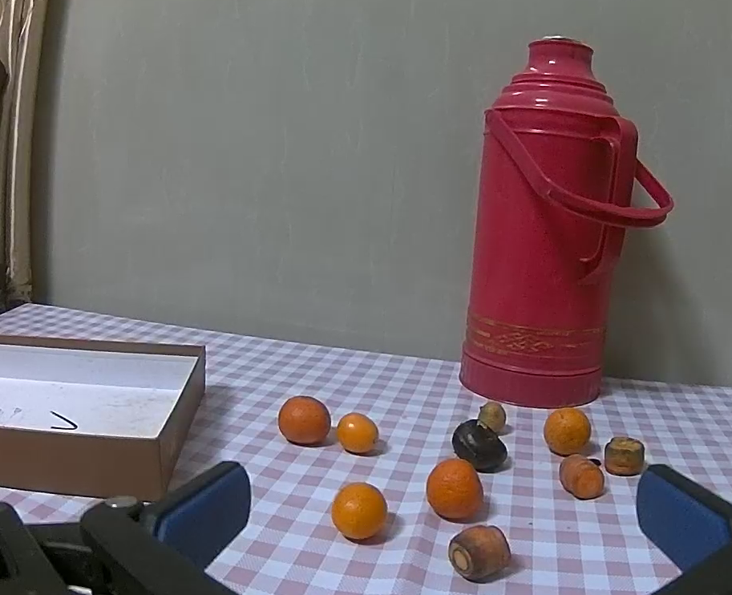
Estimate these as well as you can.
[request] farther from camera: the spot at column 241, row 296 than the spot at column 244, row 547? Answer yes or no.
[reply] Yes.
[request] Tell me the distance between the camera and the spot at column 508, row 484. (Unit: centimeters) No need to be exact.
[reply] About 41 centimeters.
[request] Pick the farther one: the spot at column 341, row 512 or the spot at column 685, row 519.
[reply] The spot at column 341, row 512.
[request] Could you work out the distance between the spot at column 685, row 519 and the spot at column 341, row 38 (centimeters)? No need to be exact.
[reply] About 73 centimeters.
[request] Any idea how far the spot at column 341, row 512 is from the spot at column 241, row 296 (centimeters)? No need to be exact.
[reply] About 51 centimeters.
